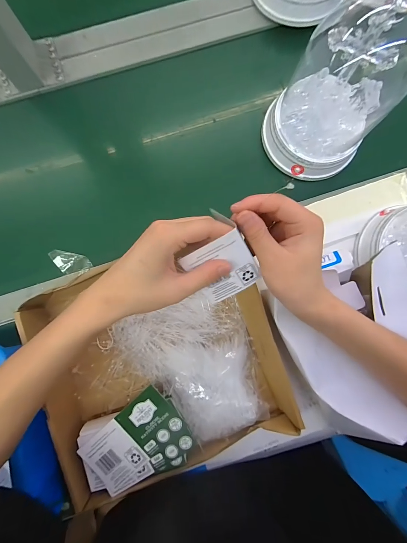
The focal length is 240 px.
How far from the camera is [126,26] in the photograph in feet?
1.32

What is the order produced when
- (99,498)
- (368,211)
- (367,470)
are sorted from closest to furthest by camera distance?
(99,498) < (368,211) < (367,470)

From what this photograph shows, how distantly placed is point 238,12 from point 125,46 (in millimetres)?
196

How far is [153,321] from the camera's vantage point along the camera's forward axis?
1.157 feet

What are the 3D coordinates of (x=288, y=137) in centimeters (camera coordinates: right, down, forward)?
(12.5, -19.6, 36.0)

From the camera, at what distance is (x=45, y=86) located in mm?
391

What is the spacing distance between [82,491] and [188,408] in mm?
165

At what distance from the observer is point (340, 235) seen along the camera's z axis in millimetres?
394

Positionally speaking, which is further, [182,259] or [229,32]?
[229,32]

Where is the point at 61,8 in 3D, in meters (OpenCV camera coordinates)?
(-0.338, -0.628, 0.584)

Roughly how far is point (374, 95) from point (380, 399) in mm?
381

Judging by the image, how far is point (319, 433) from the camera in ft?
1.18

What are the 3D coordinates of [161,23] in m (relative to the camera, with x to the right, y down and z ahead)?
(-0.070, -0.412, 0.407)

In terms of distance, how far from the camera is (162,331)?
13.90 inches

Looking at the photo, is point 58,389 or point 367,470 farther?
point 367,470

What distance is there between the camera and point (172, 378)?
34.2 centimetres

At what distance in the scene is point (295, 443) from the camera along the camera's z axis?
0.37m

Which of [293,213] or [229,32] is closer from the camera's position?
[293,213]

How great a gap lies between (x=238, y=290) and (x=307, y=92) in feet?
0.99

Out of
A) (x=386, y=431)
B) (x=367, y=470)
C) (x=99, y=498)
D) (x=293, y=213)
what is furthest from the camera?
(x=367, y=470)

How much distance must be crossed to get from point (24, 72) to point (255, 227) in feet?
1.38

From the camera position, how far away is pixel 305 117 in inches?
13.82

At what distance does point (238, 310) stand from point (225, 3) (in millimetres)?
502
